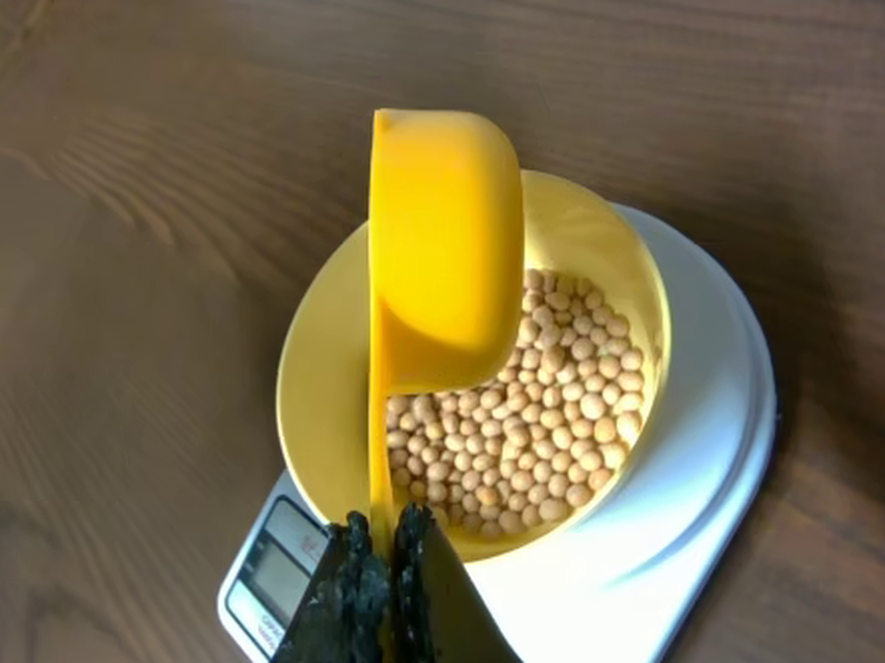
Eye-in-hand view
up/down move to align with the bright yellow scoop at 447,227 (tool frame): Up: 43 mm
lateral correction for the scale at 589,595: Right: 66 mm
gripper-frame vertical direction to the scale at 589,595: Down
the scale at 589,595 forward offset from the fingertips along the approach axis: 75 mm
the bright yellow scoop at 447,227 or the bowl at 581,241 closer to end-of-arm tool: The bright yellow scoop
